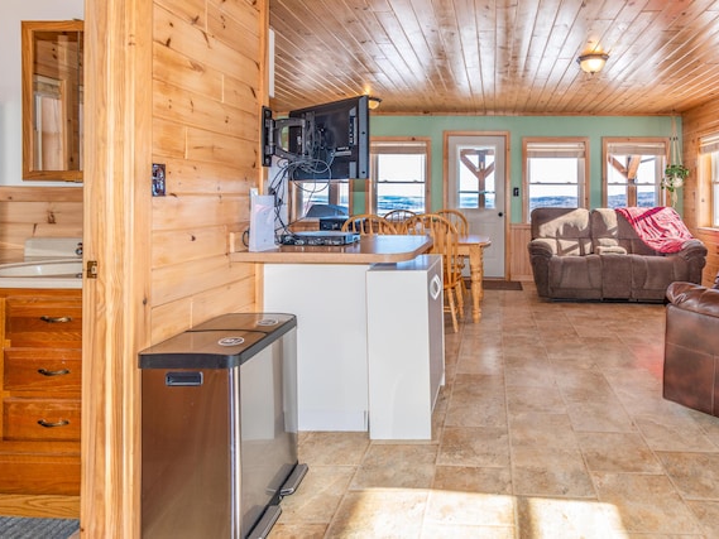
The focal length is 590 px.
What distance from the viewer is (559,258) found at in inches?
244

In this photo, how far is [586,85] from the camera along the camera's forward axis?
21.0 feet

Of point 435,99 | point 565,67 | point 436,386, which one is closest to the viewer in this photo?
point 436,386

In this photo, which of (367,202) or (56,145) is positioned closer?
(56,145)

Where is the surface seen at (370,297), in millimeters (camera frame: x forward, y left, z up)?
(2500, -49, -118)

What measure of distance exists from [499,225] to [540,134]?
1.39 m

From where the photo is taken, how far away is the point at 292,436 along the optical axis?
2.20 m

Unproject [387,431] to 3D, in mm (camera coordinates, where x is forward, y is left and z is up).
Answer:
(2575, -122, -708)

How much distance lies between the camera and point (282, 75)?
607 centimetres

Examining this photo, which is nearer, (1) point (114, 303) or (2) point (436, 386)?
(1) point (114, 303)

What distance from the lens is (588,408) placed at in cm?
298

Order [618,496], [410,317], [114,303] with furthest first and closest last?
[410,317] > [618,496] > [114,303]

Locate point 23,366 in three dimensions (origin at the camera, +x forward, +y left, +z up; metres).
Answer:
(1.92, 1.09, -0.32)

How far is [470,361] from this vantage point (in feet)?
12.8

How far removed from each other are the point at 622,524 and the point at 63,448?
182 cm

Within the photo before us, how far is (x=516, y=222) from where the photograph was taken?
27.6 feet

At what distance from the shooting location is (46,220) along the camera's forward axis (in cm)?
262

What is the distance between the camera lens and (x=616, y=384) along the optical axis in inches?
133

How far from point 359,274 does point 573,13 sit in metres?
2.71

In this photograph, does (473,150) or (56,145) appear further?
(473,150)

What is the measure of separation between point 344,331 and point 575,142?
675 centimetres

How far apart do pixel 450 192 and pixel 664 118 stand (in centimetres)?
309

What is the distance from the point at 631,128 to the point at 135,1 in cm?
798
